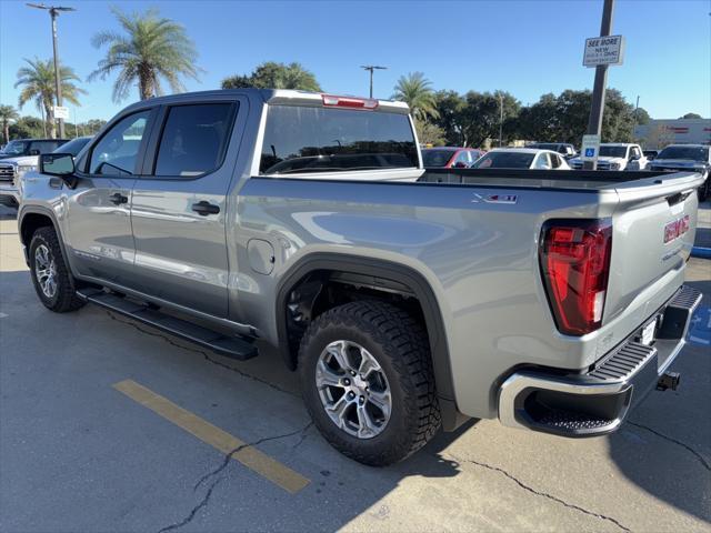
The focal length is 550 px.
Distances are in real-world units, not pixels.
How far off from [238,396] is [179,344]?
1164mm

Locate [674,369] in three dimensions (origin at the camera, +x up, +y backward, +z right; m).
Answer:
(-0.79, -4.24, 2.45)

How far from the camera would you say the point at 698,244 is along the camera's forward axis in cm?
951

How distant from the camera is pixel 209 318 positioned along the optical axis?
373 centimetres

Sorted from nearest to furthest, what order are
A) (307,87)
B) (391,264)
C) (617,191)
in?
(617,191), (391,264), (307,87)

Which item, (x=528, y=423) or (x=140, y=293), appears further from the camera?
(x=140, y=293)

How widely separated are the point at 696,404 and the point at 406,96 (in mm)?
43160

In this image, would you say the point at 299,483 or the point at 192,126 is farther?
the point at 192,126

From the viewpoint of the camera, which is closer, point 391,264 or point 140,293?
point 391,264

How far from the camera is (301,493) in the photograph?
273 centimetres

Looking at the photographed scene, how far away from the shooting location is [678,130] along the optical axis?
2436 inches

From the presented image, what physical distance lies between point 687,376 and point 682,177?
1824 millimetres

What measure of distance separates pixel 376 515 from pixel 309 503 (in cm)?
33

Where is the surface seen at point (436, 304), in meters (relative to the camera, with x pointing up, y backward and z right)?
(-0.17, -2.47, 0.36)

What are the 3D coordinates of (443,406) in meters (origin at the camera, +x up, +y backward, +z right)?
(-0.67, -2.64, 0.42)

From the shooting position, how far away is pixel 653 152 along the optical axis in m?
37.5

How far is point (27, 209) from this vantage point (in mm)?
5258

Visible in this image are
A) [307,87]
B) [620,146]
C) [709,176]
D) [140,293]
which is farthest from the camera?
[307,87]

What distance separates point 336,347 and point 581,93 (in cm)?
5485

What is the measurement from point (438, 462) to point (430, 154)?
12.5m

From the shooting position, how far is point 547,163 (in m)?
14.0

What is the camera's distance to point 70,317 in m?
5.38

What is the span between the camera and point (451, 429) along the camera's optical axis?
2.76m
